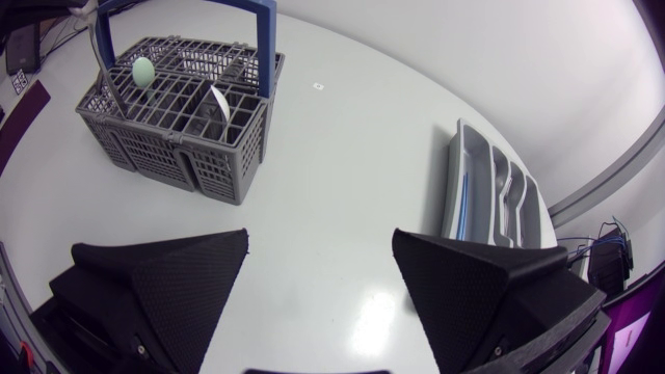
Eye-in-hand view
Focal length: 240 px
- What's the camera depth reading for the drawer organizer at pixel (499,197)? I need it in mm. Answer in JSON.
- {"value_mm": 373}
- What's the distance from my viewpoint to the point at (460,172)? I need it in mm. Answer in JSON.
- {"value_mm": 326}
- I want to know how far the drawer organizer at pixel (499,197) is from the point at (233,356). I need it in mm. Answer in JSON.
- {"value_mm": 506}
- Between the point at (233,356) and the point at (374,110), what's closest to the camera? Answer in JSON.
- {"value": "point at (233,356)"}
